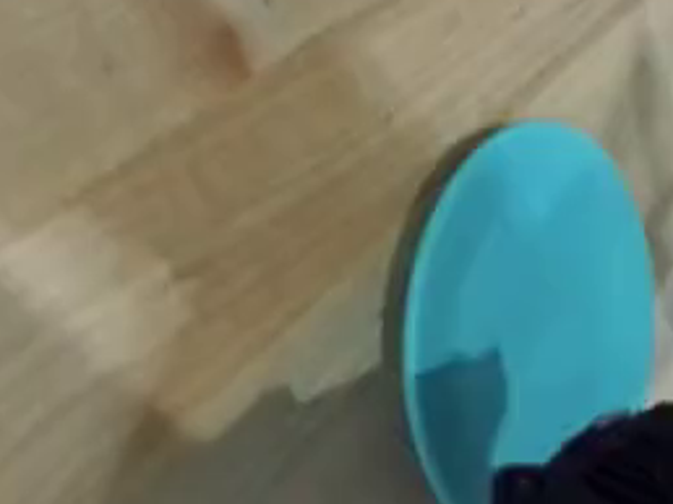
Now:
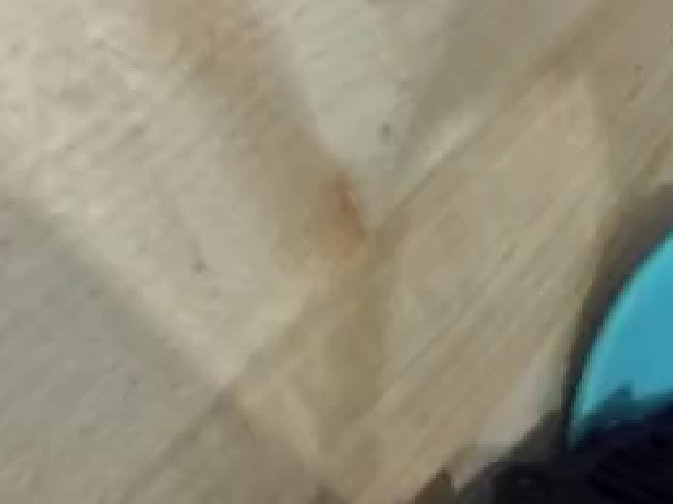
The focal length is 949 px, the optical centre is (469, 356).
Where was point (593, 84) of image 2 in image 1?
[473, 0]
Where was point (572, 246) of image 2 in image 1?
[455, 127]
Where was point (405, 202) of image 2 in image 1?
[286, 57]
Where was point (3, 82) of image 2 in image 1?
out of view
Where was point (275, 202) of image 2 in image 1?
[171, 35]
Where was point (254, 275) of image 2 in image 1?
[153, 83]
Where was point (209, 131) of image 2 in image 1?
out of view
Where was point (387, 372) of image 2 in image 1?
[270, 182]
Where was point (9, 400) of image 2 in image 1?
out of view
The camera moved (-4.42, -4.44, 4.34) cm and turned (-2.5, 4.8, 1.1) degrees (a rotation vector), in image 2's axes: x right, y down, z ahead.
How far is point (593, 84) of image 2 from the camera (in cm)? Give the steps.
Same point in image 1: (473, 0)
Lens distortion: small
With the camera's turn undone = (473, 0) rotated by (2.5, -4.8, -1.1) degrees = (385, -49)
Shift in x = 385 - 593 = -208 px
Pixels from centre = 385 - 469 = -84 px
Depth = (focal length × move right - pixels from centre × move ahead) / shift = (949 × (-4.42) - (-84) × 4.34) / (-208) = (-4194.58 - (-364.56)) / (-208) = -3830.02 / (-208) = 18.4 cm
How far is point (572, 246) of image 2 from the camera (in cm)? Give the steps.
Same point in image 1: (455, 127)
Lens distortion: small
With the camera's turn undone = (455, 127) rotated by (2.5, -4.8, -1.1) degrees = (370, 82)
Shift in x = 370 - 572 = -202 px
Pixels from centre = 370 - 469 = -99 px
Depth = (focal length × move right - pixels from centre × move ahead) / shift = (949 × (-4.42) - (-99) × 4.34) / (-202) = (-4194.58 - (-429.66)) / (-202) = -3764.92 / (-202) = 18.6 cm
